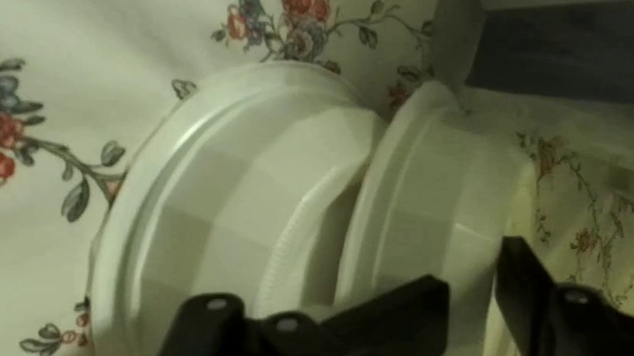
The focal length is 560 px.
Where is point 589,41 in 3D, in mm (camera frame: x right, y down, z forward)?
(91, -46, 184)

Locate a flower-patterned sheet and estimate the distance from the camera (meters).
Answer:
[63, 40], 0.124 meters

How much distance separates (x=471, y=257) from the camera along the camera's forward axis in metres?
0.154

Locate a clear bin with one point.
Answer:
(544, 101)

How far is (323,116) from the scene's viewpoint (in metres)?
0.156

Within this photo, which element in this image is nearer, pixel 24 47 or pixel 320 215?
pixel 24 47

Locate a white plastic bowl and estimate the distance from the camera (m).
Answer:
(434, 186), 0.158 m

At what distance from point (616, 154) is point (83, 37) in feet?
0.585

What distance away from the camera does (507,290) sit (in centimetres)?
15.9

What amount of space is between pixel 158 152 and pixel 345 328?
0.064m

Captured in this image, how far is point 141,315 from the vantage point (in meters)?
0.146

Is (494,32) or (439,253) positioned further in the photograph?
(494,32)

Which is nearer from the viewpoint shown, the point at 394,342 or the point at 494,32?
the point at 394,342

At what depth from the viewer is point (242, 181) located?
0.465 feet

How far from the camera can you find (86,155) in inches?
5.18

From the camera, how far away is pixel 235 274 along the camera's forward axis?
0.452 feet

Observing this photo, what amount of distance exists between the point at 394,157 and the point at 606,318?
69mm

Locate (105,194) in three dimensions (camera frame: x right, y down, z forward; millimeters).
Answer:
(-49, 4, 136)

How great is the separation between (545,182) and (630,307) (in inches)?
7.26

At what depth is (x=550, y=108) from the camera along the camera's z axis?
0.680 ft
